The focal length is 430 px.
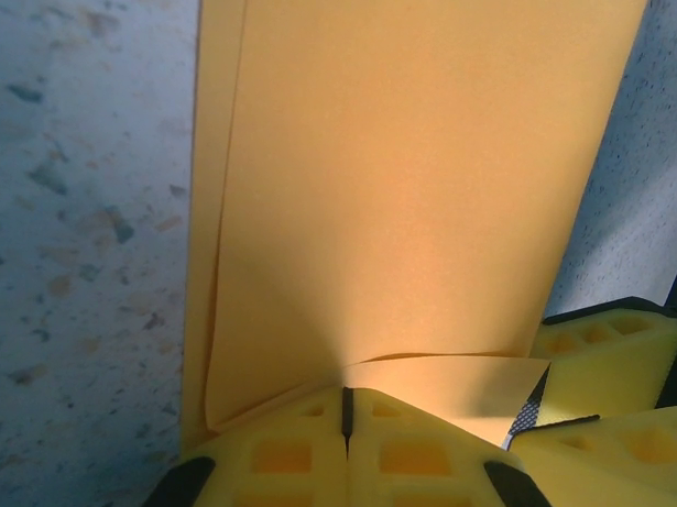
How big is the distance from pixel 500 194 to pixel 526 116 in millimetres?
20

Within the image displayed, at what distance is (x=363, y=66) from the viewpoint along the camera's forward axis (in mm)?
67

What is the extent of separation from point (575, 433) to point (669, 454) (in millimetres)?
18

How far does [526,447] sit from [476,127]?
0.076 metres

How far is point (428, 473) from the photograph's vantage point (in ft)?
0.225

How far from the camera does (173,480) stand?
0.058m

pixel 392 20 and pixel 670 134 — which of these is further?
pixel 670 134

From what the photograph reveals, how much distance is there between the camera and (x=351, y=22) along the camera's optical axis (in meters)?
0.063

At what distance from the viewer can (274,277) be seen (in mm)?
70

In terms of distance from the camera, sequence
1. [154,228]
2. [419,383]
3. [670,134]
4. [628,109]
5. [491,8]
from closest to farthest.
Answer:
1. [154,228]
2. [491,8]
3. [419,383]
4. [628,109]
5. [670,134]

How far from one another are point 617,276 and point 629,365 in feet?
0.491

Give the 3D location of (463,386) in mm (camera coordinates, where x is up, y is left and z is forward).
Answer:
(-39, -37, 125)

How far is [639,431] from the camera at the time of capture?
97 mm

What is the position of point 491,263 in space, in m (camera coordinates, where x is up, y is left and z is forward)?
(-0.003, -0.042, 0.116)

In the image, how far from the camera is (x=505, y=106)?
0.318 ft

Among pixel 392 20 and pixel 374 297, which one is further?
pixel 374 297

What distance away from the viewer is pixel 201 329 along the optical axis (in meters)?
0.064

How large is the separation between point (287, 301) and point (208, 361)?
16 mm

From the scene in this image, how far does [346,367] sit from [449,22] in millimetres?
70

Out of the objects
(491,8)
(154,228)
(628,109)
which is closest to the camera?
(154,228)

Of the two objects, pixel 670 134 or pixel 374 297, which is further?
pixel 670 134

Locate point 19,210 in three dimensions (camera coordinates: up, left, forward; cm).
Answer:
(0.4, 3.3, 4.3)

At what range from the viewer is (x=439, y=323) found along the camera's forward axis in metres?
0.109
